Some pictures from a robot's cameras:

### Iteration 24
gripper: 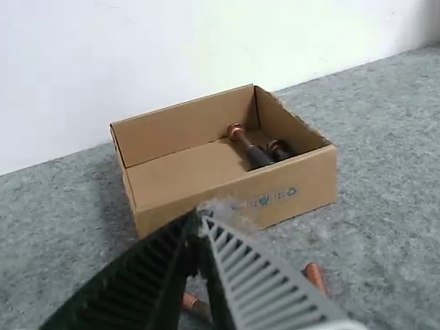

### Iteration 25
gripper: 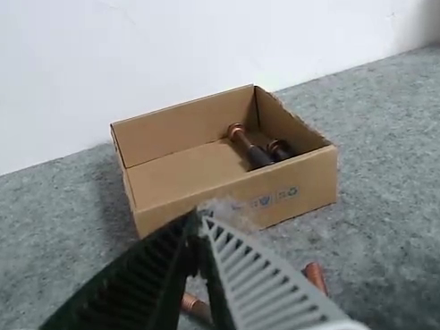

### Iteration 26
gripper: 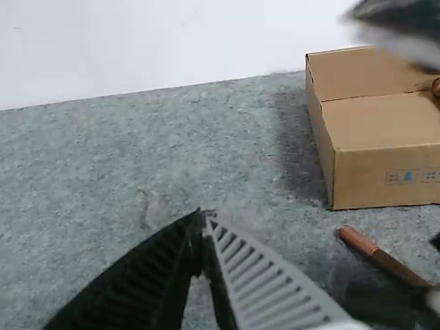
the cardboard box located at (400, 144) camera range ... 24.5 cm
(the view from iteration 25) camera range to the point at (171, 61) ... 45.4 cm
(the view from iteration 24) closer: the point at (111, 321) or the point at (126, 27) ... the point at (111, 321)
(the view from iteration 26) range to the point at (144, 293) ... 9.3 cm
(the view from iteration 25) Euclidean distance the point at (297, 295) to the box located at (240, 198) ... 18.9 cm
